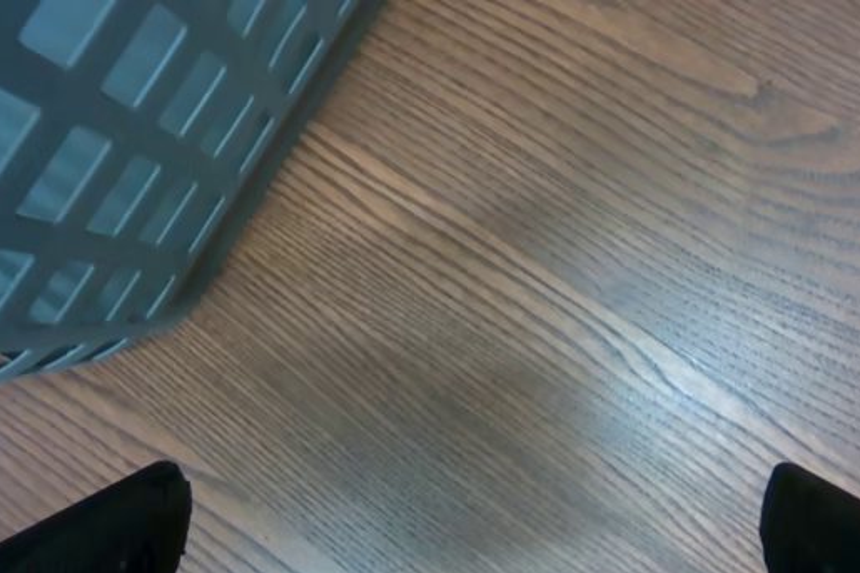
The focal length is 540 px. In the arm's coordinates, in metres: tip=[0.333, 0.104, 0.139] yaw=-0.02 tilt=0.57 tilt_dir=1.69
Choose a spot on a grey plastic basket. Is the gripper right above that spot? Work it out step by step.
Grey plastic basket: pixel (124, 107)
Spot straight below the gripper: (496, 413)
Offset right in the picture ≈ -0.093 m
Offset up in the picture ≈ 0.088 m
Picture right, in the arm's axes = (cos(yaw), sin(yaw)) = (cos(-0.02), sin(-0.02)) = (1.000, -0.020)
Picture up, in the arm's axes = (-sin(yaw), cos(yaw)) = (0.020, 1.000)
Move = offset right × picture right + offset up × picture up = -0.093 × (1.000, -0.020) + 0.088 × (0.020, 1.000) = (-0.091, 0.090) m
Target = tip + move = (0.333, 0.104) + (-0.091, 0.090) = (0.242, 0.194) m
Distance to move = √((-0.091)² + 0.090²) = 0.128 m
Lined up (within 0.02 m)? 0.128 ≥ 0.02, so no
